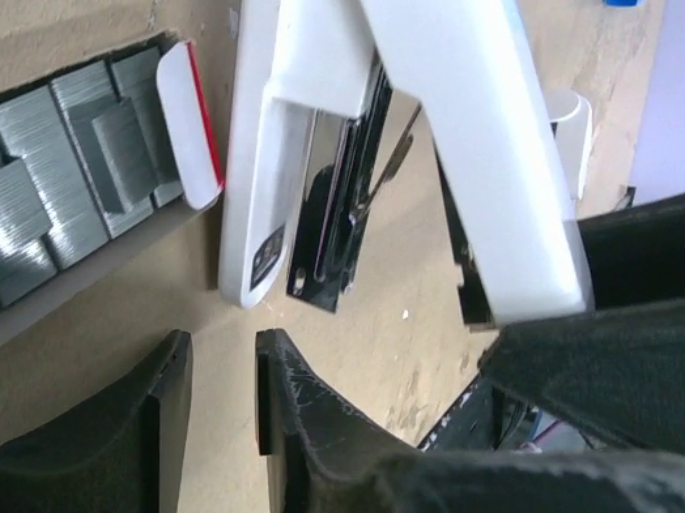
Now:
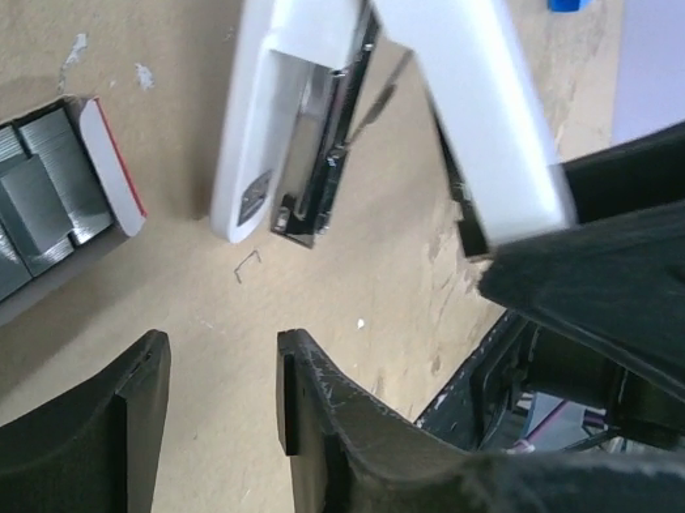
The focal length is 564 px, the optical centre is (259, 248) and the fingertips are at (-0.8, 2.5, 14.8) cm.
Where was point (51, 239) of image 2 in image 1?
[136, 196]
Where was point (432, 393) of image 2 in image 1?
[457, 391]
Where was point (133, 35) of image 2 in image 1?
out of view
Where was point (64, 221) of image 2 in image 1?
[151, 177]
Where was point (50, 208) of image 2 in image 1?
[138, 161]
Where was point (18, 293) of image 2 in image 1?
[95, 255]
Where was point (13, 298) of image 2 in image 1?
[89, 261]
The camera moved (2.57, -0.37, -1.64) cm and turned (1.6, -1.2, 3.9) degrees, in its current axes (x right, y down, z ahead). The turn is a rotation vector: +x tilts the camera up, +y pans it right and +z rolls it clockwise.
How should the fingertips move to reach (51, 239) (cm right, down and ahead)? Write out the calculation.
Same point in image 1: (136, 196)
Lens distortion: small
Corrected for the turn = (136, 196) rotated by (-1.6, 1.2, -3.9) degrees = (146, 220)
Disparity in x = 146 - 51 = 95 px
Pixels from centre = 146 - 259 = -113 px
Depth = (focal length * move right - pixels from centre * move ahead) / disparity = (564 * 2.57 - (-113) * (-1.64)) / 95 = (1449.48 - 185.32) / 95 = 1264.16 / 95 = 13.3 cm
Right of the camera = (x - centre x) * depth / focal length = (51 - 259) * 13.3 / 564 = -4.9 cm
Down from the camera = (y - centre y) * depth / focal length = (239 - 248) * 13.3 / 564 = -0.2 cm
From the fingertips = (right, down, depth) - fingertips = (-4.9, -0.2, 13.3) - (-0.8, 2.5, 14.8) = (-4.1, -2.7, -1.5) cm
Would the fingertips close on that exact spot? no
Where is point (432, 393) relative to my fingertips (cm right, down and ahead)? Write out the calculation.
Same point in image 1: (457, 391)
Lens distortion: small
Corrected for the turn = (457, 391) rotated by (-1.6, 1.2, -3.9) degrees = (482, 395)
Disparity in x = 482 - 432 = 50 px
Pixels from centre = 482 - 259 = 223 px
Depth = (focal length * move right - pixels from centre * move ahead) / disparity = (564 * 2.57 - 223 * (-1.64)) / 50 = (1449.48 - (-365.72)) / 50 = 1815.2 / 50 = 36.3 cm
Right of the camera = (x - centre x) * depth / focal length = (432 - 259) * 36.3 / 564 = 11.1 cm
Down from the camera = (y - centre y) * depth / focal length = (393 - 248) * 36.3 / 564 = 9.3 cm
From the fingertips = (right, down, depth) - fingertips = (11.1, 9.3, 36.3) - (-0.8, 2.5, 14.8) = (11.9, 6.8, 21.5) cm
Would the fingertips close on that exact spot? no
